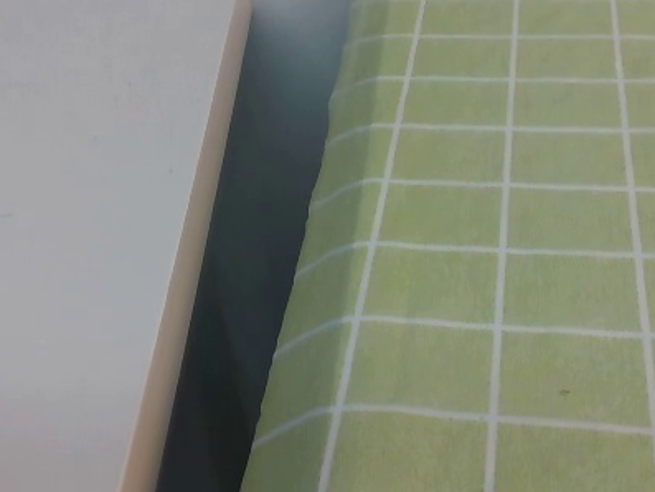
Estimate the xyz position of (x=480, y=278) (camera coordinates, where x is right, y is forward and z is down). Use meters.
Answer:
(0.055, 0.352, 0.011)

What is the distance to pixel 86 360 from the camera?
1.132 ft

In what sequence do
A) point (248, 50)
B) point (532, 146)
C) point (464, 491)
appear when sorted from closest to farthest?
point (464, 491)
point (532, 146)
point (248, 50)

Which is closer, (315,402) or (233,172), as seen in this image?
(315,402)

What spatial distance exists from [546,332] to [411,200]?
0.281ft

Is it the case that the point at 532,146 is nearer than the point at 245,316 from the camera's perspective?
Yes

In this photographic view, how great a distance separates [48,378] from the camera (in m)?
0.340

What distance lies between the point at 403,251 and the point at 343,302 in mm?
33

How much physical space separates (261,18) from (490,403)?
1.165 feet

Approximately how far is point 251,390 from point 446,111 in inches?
17.36

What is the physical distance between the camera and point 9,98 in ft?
1.576

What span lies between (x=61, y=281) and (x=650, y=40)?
0.287m

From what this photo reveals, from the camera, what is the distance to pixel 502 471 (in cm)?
28.9

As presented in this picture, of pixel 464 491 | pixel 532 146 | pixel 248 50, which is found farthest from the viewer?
pixel 248 50

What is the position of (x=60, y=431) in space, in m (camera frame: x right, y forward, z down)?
(-0.085, 0.323, 0.059)

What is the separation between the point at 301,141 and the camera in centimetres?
65.2

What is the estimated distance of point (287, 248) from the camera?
71.6cm

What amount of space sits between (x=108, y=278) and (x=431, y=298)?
0.122 m

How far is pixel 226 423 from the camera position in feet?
2.779

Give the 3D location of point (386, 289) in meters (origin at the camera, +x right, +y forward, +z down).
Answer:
(0.021, 0.351, 0.016)

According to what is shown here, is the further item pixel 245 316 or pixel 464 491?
pixel 245 316

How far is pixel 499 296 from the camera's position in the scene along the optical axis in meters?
0.344

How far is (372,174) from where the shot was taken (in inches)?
15.95
